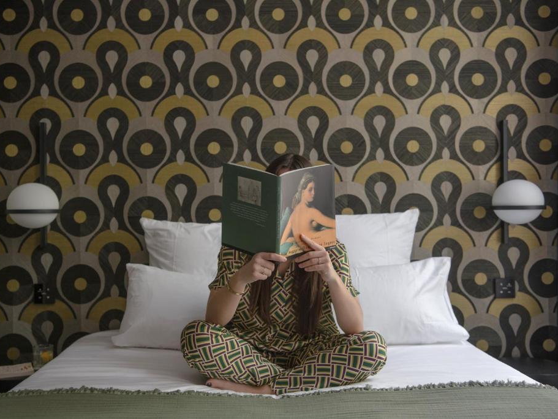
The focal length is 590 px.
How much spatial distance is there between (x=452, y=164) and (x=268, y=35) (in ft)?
3.69

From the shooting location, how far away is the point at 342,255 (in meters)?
2.19

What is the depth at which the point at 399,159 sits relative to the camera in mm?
2983

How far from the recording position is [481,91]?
2988mm

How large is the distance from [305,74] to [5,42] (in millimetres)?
1499

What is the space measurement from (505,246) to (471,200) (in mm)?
287

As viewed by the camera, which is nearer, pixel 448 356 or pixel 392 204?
pixel 448 356

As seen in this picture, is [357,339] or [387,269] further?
[387,269]

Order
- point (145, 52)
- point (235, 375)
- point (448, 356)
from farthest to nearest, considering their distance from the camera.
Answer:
point (145, 52)
point (448, 356)
point (235, 375)

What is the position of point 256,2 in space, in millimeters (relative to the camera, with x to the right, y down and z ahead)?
(-110, -1031, 2949)

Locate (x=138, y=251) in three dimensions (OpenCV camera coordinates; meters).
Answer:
(-0.71, 0.21, 2.96)

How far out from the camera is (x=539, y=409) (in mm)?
1638

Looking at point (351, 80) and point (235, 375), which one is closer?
point (235, 375)

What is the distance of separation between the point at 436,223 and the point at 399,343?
738 mm

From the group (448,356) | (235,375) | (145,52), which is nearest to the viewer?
(235,375)

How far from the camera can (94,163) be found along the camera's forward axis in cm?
295

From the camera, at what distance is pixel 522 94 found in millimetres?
2989

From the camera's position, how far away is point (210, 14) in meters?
2.95

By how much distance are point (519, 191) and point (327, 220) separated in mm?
1285

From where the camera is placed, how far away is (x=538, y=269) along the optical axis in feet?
9.84

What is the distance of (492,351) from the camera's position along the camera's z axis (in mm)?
2985

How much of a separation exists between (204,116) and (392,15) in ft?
3.49

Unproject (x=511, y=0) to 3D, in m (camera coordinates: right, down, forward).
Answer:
(1.16, -1.04, 2.98)
